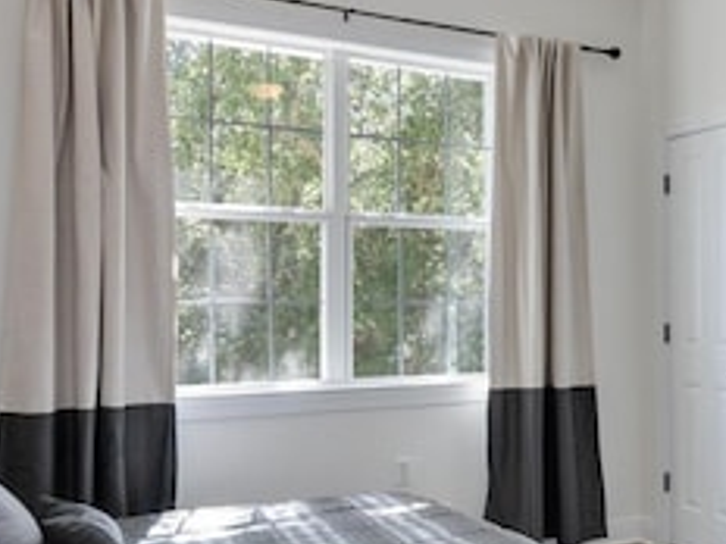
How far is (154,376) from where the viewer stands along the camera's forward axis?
3.84 m

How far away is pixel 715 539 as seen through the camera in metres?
4.27

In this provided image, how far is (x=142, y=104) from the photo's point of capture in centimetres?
391

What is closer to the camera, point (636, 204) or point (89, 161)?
point (89, 161)

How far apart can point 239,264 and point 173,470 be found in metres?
0.88

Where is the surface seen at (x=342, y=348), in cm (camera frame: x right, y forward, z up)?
(-6, 426, -34)

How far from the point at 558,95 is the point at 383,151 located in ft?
2.87

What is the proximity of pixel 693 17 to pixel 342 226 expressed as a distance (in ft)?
6.37

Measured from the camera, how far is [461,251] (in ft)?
14.9

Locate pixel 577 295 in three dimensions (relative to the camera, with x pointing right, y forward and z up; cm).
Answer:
(103, 454, -11)

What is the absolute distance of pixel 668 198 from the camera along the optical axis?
4.66m

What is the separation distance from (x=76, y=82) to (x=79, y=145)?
0.23m

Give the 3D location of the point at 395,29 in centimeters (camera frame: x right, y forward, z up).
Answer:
(17, 437, 104)

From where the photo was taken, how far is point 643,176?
4803 millimetres

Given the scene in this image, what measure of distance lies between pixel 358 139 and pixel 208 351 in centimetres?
112

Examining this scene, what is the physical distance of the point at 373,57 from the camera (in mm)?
4403

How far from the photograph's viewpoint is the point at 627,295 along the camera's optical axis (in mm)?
4768

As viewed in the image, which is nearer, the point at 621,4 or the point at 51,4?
the point at 51,4

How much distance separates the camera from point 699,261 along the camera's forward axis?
4432 millimetres

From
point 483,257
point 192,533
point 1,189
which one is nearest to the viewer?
point 192,533

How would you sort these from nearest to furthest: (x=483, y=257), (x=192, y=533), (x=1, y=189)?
(x=192, y=533) < (x=1, y=189) < (x=483, y=257)

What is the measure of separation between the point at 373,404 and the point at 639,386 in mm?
1431

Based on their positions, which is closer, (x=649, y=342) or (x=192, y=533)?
(x=192, y=533)
